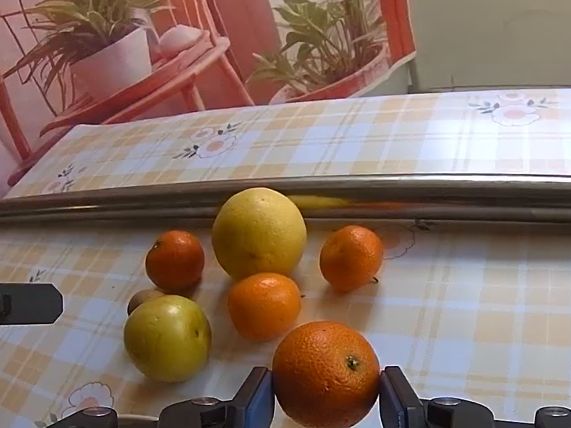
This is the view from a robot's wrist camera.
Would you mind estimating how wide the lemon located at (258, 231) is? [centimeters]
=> Just about 5.4 cm.
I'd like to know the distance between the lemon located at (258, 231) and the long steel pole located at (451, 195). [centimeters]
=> They're about 11.1 cm apart.
